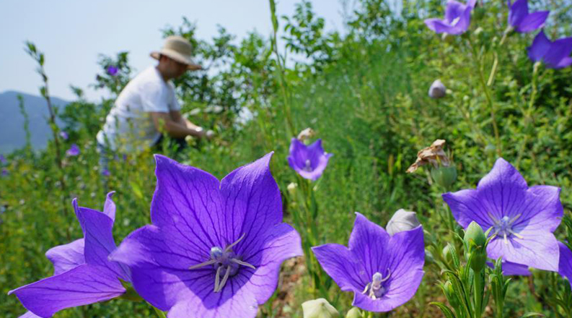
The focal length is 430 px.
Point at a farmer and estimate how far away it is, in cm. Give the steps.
Location: (150, 105)
Endpoints: (104, 173), (190, 45)
Size in pixels = √((190 - 104)² + (173 - 45)²) = 154 px
Physical size ≈ 95.6 cm
Distance = focal length · physical size / size in pixels = 430 · 95.6 / 154 = 266.9 cm
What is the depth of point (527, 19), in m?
1.023
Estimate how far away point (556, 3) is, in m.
1.674
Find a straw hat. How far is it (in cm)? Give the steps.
Location: (177, 51)
Endpoints: (163, 45), (202, 67)
Size in pixels = √((202 - 163)² + (67 - 45)²) = 45 px
Physical size ≈ 30.8 cm
Distance = focal length · physical size / size in pixels = 430 · 30.8 / 45 = 294.3 cm
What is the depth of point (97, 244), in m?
0.410
